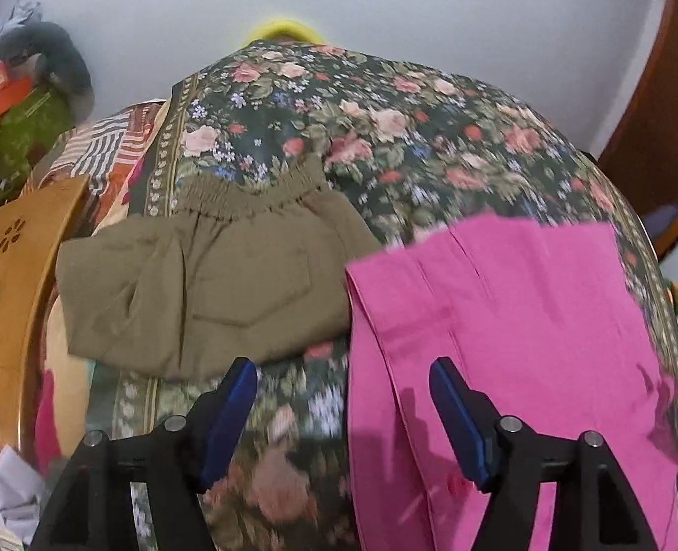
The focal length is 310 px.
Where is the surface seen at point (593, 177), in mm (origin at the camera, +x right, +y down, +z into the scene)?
(394, -157, 335)

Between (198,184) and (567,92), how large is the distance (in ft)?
6.606

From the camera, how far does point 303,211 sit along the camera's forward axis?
292mm

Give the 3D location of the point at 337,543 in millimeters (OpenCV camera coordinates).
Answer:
(-1, 135, 111)

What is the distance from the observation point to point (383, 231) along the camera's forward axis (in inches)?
10.20

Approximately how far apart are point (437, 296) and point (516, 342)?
6.3 centimetres

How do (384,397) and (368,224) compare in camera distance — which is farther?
(368,224)

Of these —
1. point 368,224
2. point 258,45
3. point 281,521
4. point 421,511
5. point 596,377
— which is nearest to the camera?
point 421,511

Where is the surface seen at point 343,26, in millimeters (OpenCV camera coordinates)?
(13, -994, 923)

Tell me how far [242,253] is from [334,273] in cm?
9.7

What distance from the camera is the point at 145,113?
542 millimetres

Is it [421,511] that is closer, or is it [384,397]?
[421,511]

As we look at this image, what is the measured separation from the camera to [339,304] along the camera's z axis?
0.746ft

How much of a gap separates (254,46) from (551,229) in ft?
1.818

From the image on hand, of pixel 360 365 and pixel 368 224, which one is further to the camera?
pixel 368 224

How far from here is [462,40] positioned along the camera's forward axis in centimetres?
99.3

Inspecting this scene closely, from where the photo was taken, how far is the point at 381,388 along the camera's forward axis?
0.498 ft

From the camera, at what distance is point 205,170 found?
1.096 ft

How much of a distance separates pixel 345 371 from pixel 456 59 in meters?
1.486

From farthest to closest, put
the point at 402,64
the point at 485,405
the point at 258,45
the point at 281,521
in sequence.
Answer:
the point at 402,64, the point at 258,45, the point at 281,521, the point at 485,405

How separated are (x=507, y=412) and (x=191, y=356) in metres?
0.244

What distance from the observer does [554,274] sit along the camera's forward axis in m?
0.209

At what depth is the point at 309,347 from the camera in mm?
232
